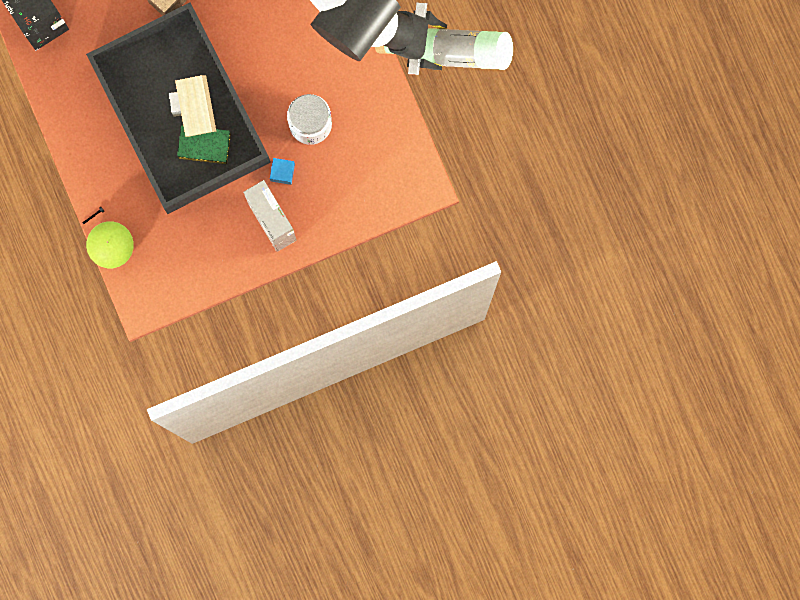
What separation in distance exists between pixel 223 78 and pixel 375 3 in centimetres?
60.6

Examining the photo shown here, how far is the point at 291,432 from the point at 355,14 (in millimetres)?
1577

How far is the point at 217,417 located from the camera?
540.3cm

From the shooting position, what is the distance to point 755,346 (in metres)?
5.826

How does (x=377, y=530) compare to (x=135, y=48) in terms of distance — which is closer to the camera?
(x=135, y=48)

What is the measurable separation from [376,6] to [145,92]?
73.8 centimetres

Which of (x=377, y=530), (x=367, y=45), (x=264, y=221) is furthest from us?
(x=377, y=530)

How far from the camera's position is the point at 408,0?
589.0cm

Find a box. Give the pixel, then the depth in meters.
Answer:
[270,216], 4.823 meters

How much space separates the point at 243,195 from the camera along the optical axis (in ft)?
16.432

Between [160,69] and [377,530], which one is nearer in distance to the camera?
[160,69]

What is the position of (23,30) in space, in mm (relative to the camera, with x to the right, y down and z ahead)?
(-633, -453, 4857)

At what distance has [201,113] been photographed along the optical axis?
4.939 metres

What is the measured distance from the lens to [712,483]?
580.1 centimetres

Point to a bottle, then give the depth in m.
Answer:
[466, 48], 4.655 m

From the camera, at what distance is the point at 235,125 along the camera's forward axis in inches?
197.50

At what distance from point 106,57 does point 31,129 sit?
88.5 centimetres

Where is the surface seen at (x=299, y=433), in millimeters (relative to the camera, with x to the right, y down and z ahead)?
(-202, 268, 5810)

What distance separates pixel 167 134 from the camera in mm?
5015
